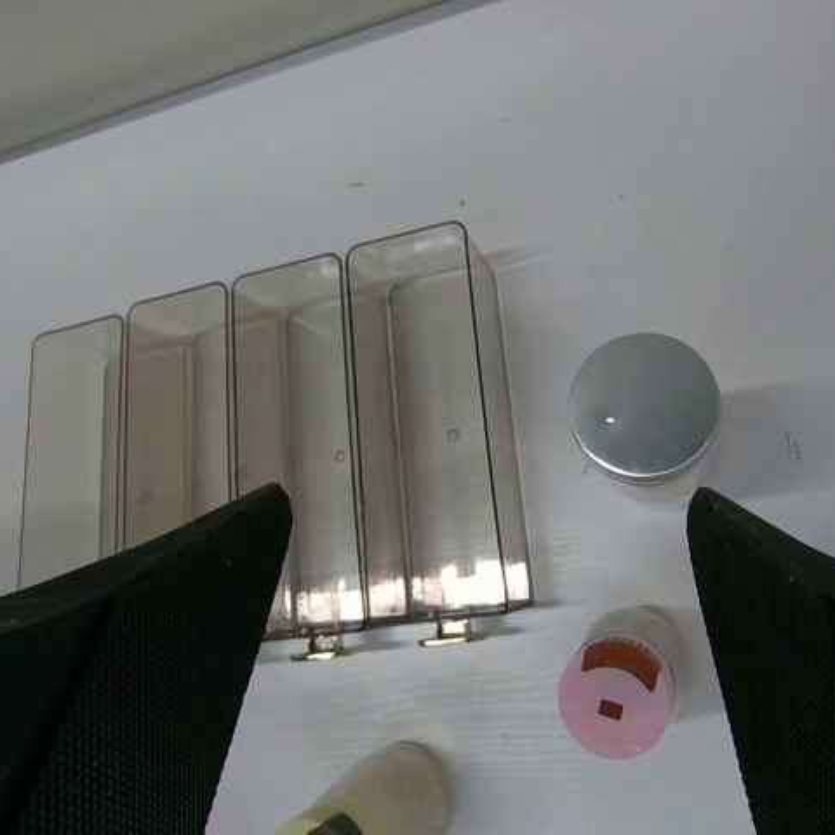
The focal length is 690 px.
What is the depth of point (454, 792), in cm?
39.1
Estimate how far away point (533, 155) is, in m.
0.468
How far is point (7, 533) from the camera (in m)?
0.513
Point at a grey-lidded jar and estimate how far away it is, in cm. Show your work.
Position in the image: (644, 404)
Endpoints: (572, 383), (714, 430)
Size in the image = √((714 − 572)² + (430 − 383)²) = 150 px
Real size ≈ 5.7 cm
Distance = focal length × real size / size in the image = 690 × 5.7 / 150 = 26.2 cm
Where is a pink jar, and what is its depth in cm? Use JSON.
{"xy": [618, 686], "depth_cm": 28.1}
